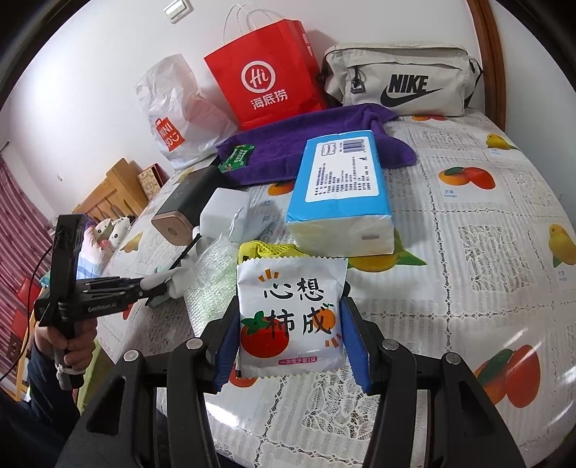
The point at 300,117 is at a depth of 0.436 m.
The distance between the lens and the point at 270,180 is 0.332 m.
Of the point at 469,295 and the white snack-style packet at 290,317, the one farther from the camera is the point at 469,295.
Out of the point at 413,117 and the point at 142,290, closest to the camera is the point at 142,290.
